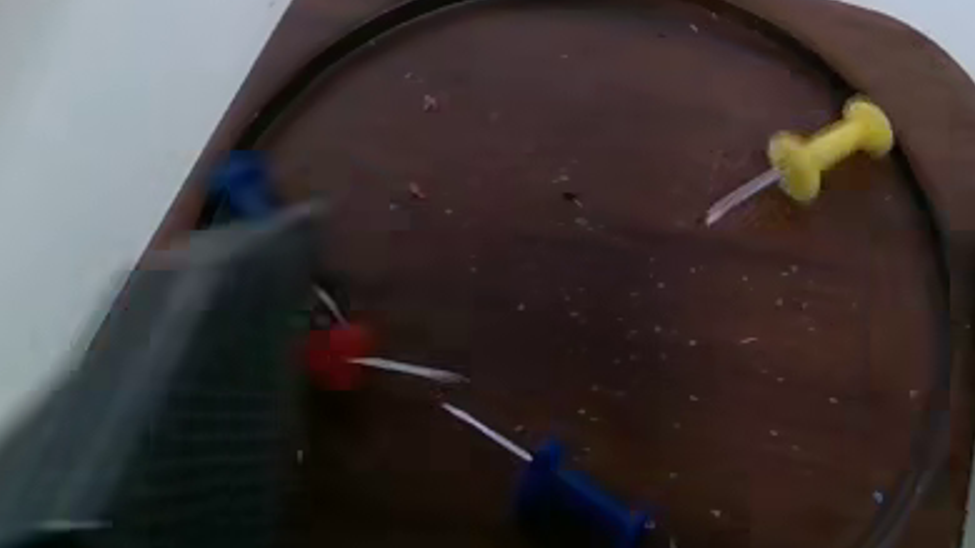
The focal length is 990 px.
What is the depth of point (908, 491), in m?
0.091
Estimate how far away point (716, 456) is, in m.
0.095
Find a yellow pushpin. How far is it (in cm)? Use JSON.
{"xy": [828, 148], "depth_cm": 10.7}
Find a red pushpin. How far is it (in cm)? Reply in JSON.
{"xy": [341, 354], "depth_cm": 10.2}
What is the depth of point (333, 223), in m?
0.111
